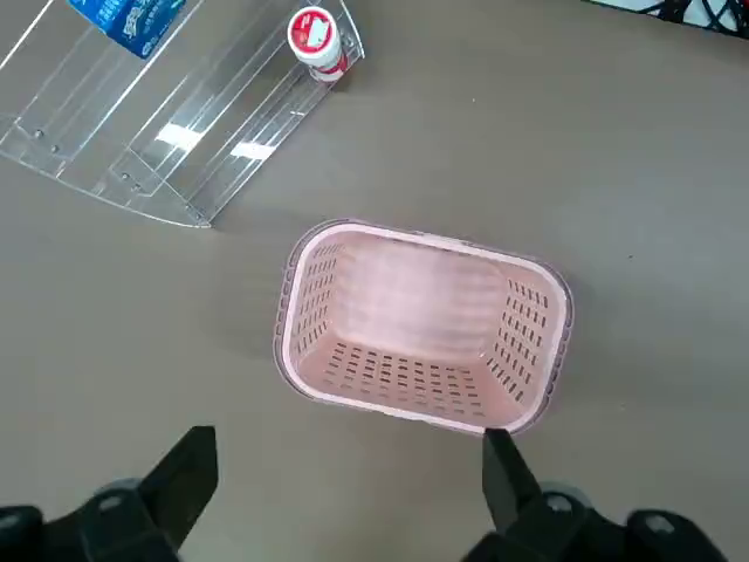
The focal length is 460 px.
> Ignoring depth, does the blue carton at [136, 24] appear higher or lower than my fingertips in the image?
higher
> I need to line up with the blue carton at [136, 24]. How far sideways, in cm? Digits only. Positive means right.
-20.0
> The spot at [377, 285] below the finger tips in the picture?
no
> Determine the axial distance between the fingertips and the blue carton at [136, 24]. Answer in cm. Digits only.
25.5
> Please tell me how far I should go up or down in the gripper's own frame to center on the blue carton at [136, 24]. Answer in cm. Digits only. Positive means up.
24.3
